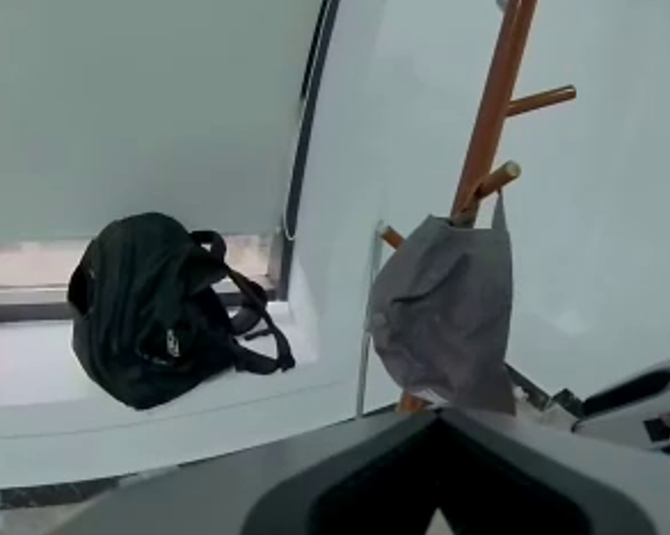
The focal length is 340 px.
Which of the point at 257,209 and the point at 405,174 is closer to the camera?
the point at 405,174

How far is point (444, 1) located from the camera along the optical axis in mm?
568

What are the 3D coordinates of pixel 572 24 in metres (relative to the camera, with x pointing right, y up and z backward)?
(0.647, 0.722, -0.702)

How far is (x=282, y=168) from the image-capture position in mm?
867

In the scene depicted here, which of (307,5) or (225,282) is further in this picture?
(225,282)

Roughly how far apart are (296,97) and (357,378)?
76.1 centimetres

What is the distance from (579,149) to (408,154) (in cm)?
71.7

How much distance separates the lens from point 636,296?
2.931 feet

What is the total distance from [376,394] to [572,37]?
1.239m

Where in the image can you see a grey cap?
[447, 309]

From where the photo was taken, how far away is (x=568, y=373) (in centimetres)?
116.2

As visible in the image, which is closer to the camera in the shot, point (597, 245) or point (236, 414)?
point (236, 414)

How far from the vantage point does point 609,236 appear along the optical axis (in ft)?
3.157

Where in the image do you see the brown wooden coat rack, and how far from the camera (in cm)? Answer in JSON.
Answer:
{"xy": [527, 8], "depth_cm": 26.2}

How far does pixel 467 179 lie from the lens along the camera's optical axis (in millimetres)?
352

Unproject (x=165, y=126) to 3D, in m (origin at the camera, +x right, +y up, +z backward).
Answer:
(-0.374, 0.292, -0.714)

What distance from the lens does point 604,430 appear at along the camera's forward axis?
0.203m

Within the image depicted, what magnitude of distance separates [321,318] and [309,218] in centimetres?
24.2

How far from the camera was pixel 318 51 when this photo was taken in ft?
2.412

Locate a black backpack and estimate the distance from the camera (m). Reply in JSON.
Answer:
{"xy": [168, 309], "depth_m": 0.573}
